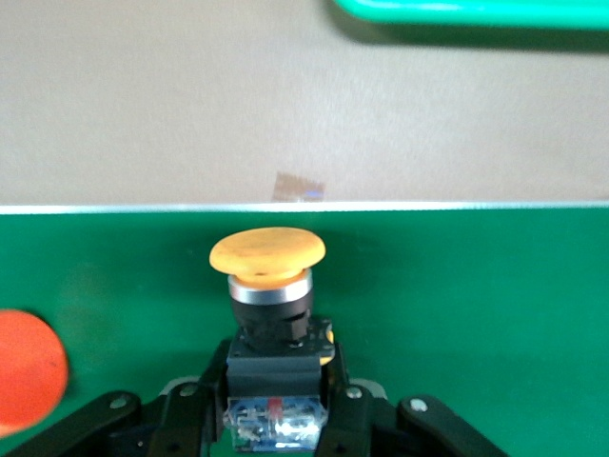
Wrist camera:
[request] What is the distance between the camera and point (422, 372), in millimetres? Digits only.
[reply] 154
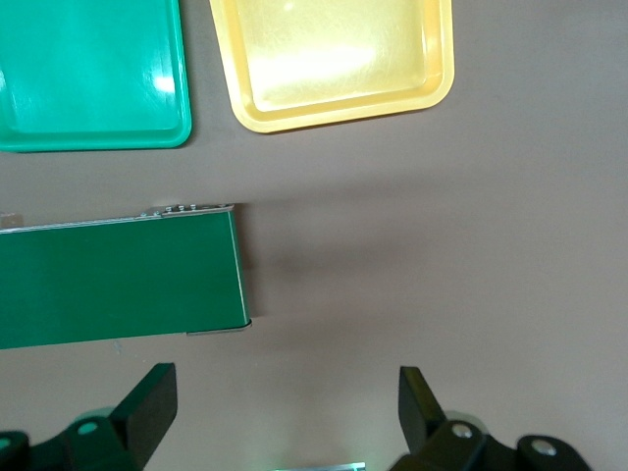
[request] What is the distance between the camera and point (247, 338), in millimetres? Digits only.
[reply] 565
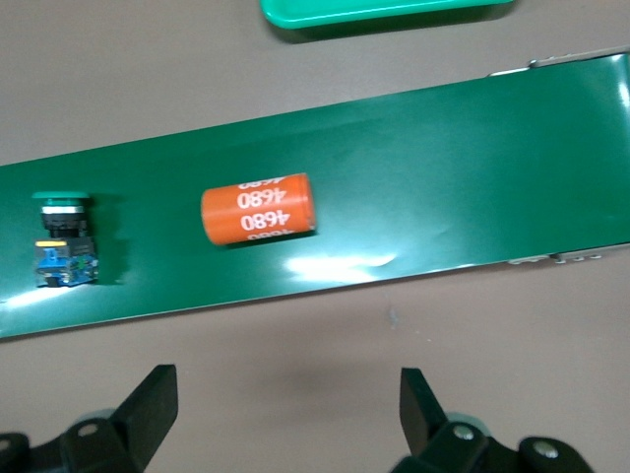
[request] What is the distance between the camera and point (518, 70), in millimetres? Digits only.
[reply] 303
